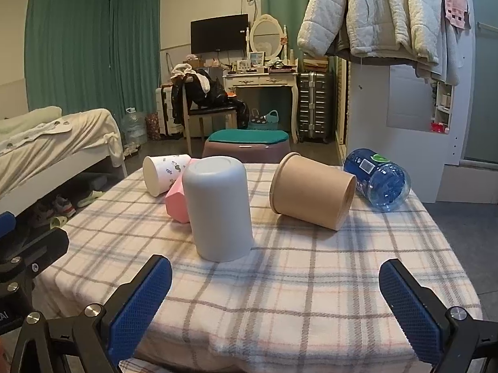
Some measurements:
The object referred to as the grey-white cup at pixel (219,213) is roughly 0.115 m long.
Measured in 3D, the distance from the brown cup at pixel (312,194) to the pink faceted cup at pixel (177,203) is 0.176 m.
The pink faceted cup at pixel (177,203) sits 0.315 m from the camera.
Measured from the camera, the closer of the white printed cup at pixel (164,173) and the plaid tablecloth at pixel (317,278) is the plaid tablecloth.
